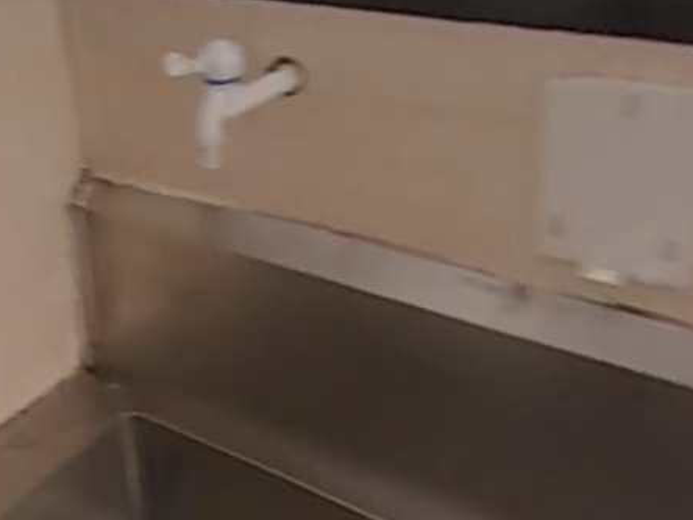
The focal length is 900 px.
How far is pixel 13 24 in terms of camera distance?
0.797 metres

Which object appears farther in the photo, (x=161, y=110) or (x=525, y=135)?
(x=161, y=110)

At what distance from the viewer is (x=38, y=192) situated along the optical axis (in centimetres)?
92.8

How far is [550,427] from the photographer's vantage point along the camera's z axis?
76.6 cm

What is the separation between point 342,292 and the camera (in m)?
0.795

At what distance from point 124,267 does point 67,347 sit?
4.49 inches

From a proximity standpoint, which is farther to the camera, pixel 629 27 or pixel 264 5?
pixel 264 5

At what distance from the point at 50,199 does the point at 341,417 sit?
0.384 m

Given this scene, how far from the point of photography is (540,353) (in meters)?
0.733

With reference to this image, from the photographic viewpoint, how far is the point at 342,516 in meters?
0.927

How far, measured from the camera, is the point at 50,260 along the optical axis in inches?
37.92

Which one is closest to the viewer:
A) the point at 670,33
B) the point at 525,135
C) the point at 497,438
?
the point at 670,33

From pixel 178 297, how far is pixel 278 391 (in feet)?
0.497

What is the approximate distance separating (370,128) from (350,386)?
0.253m

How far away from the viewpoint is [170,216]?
3.046ft

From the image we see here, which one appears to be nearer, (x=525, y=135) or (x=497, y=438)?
(x=525, y=135)

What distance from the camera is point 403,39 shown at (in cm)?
70.0

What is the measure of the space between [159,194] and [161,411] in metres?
0.251

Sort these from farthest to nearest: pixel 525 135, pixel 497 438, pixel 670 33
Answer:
pixel 497 438 → pixel 525 135 → pixel 670 33

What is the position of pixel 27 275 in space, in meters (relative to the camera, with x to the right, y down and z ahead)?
(-0.348, 0.018, 0.948)

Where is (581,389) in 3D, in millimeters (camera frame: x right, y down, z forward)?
(180, 100, 731)

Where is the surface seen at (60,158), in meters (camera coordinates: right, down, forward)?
(-0.303, -0.107, 0.920)

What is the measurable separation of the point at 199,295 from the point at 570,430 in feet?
1.295
